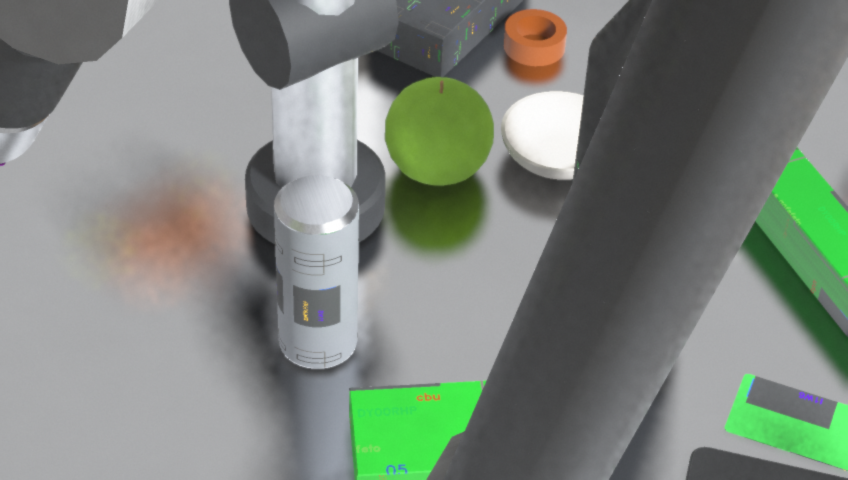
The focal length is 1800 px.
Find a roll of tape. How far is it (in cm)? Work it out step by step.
Pixel: (534, 48)
Edge pixels: (504, 37), (565, 37)
Size in pixels = 565 - 504 = 61 px
Physical size ≈ 4.9 cm
Distance from the camera = focal length · physical size / size in pixels = 1800 · 4.9 / 61 = 144.6 cm
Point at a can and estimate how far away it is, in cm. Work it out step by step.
Pixel: (317, 270)
Edge pixels: (276, 272), (357, 272)
Size in pixels = 357 - 276 = 81 px
Physical size ≈ 5.2 cm
Distance from the camera = focal length · physical size / size in pixels = 1800 · 5.2 / 81 = 115.6 cm
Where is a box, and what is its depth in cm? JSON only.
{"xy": [406, 426], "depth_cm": 113.4}
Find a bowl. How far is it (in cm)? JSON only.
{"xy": [544, 133], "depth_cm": 137.2}
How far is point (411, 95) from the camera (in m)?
1.298
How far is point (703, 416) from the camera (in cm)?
118.4
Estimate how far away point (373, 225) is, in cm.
128.7
